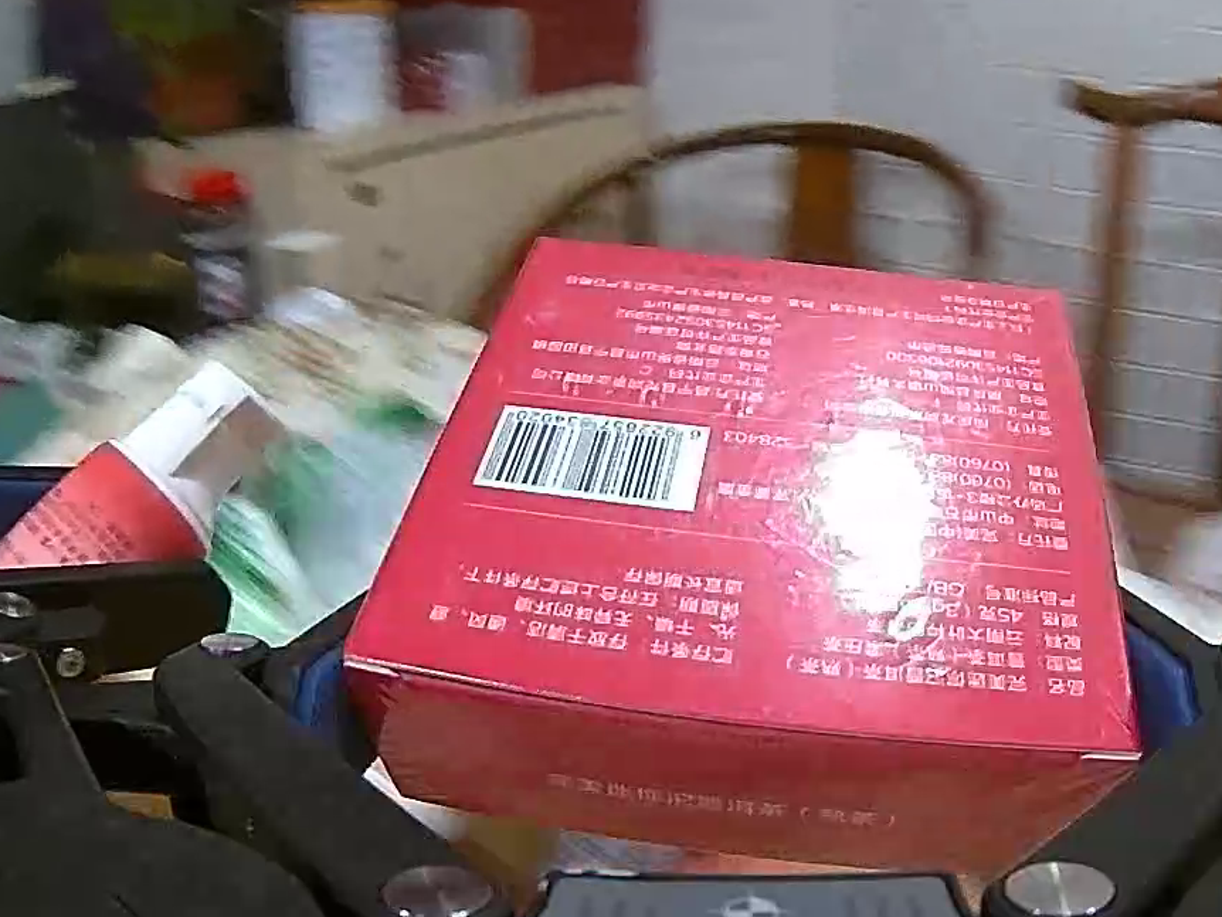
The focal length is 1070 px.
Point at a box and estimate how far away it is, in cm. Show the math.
Position in the image: (754, 552)
Edges: (405, 520), (1117, 595)
Size in the image = sqrt((1117 - 405)^2 + (595 - 520)^2) = 716 px
True size: about 7.8 cm
Distance = focal length * true size / size in the image = 1070 * 7.8 / 716 = 11.7 cm
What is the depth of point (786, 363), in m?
0.136
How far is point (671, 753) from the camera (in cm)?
9.9
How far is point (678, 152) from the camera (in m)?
1.501
